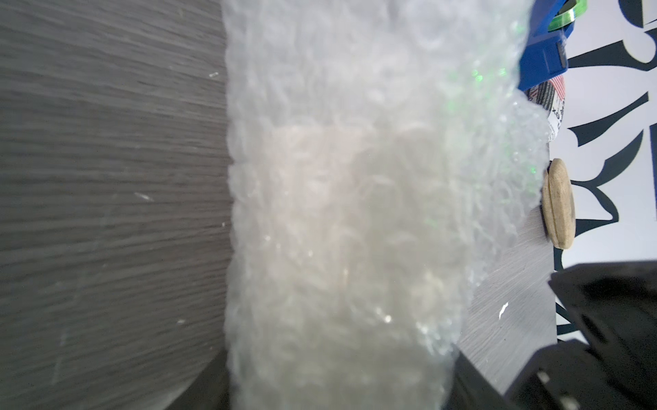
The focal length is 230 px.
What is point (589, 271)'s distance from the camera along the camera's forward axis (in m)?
0.096

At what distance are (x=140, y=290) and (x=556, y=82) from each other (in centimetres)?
59.5

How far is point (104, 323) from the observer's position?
0.079m

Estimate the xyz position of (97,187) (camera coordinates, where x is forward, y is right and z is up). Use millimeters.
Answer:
(78, -80, 4)

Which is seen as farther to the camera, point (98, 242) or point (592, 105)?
point (592, 105)

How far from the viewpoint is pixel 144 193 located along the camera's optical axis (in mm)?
85

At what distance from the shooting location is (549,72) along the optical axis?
10.56 inches

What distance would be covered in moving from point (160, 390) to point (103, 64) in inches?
4.44

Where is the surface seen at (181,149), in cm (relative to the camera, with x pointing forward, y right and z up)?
(9.1, -6.0, 1.9)

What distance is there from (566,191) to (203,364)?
565 mm

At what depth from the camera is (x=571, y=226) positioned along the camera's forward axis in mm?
425

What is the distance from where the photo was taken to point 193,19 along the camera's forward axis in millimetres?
94

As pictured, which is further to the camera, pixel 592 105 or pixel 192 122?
pixel 592 105

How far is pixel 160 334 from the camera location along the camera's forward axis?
0.088 m

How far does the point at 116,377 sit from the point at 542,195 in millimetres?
571

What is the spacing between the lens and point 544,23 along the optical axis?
0.880 feet

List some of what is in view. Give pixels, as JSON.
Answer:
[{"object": "vase", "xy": [330, 198]}]

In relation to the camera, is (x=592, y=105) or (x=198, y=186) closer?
(x=198, y=186)
